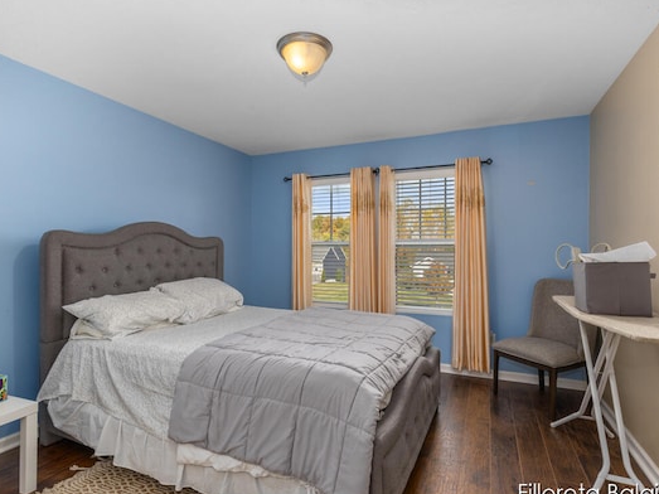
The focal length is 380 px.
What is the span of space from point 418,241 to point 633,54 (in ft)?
7.29

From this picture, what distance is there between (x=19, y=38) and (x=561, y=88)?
360 centimetres

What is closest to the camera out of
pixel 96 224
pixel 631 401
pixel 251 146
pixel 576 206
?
pixel 631 401

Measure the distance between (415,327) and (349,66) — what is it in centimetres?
186

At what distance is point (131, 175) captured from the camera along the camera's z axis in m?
3.25

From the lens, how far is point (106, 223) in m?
3.03

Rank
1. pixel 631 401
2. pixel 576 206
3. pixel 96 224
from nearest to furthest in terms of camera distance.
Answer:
pixel 631 401, pixel 96 224, pixel 576 206

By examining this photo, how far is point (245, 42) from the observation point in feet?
7.33

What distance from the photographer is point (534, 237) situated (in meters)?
3.67

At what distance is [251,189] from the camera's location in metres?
4.88

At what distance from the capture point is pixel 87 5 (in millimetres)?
1891

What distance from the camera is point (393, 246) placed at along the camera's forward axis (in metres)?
4.12

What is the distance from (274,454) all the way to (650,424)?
82.9 inches

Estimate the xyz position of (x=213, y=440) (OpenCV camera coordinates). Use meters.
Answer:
(-0.56, 0.93, 1.82)

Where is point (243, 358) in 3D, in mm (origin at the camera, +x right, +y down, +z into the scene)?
(-444, 577, 1964)

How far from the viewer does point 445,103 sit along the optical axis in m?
3.21

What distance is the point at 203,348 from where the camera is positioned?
2.12m

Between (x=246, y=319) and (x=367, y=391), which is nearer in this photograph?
(x=367, y=391)

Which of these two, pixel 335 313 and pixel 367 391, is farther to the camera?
pixel 335 313

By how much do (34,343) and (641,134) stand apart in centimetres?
409

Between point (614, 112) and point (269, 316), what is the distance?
3.03 metres

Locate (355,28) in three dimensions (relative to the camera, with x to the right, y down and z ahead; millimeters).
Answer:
(141, -1183, 2099)
